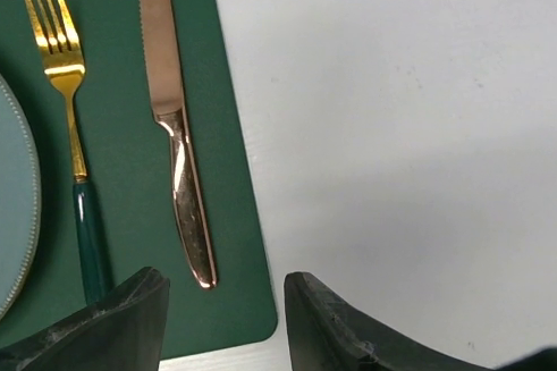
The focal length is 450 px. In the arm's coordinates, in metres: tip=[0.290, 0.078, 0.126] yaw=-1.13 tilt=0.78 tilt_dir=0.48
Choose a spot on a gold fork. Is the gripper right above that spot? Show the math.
Gold fork: pixel (59, 45)
Spot straight below the gripper: (236, 238)
Offset right in the picture ≈ -0.102 m
Offset up in the picture ≈ 0.112 m
Picture right, in the arm's axes = (cos(yaw), sin(yaw)) = (cos(-1.13), sin(-1.13)) = (0.427, -0.904)
Picture up, in the arm's axes = (-sin(yaw), cos(yaw)) = (0.904, 0.427)
Move = offset right × picture right + offset up × picture up = -0.102 × (0.427, -0.904) + 0.112 × (0.904, 0.427) = (0.058, 0.140) m
New position = tip + move = (0.290, 0.078) + (0.058, 0.140) = (0.348, 0.218) m
Length of the move = √(0.058² + 0.140²) = 0.152 m
Lined up (within 0.02 m)? 0.152 ≥ 0.02, so no
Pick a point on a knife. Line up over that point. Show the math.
Knife: pixel (155, 1)
Spot straight below the gripper: (236, 238)
Offset right in the picture ≈ -0.046 m
Offset up in the picture ≈ 0.137 m
Picture right, in the arm's axes = (cos(yaw), sin(yaw)) = (cos(-1.13), sin(-1.13)) = (0.427, -0.904)
Picture up, in the arm's axes = (-sin(yaw), cos(yaw)) = (0.904, 0.427)
Move = offset right × picture right + offset up × picture up = -0.046 × (0.427, -0.904) + 0.137 × (0.904, 0.427) = (0.104, 0.100) m
New position = tip + move = (0.290, 0.078) + (0.104, 0.100) = (0.394, 0.178) m
Length of the move = √(0.104² + 0.100²) = 0.144 m
Lined up already (within 0.02 m)? 0.144 ≥ 0.02, so no
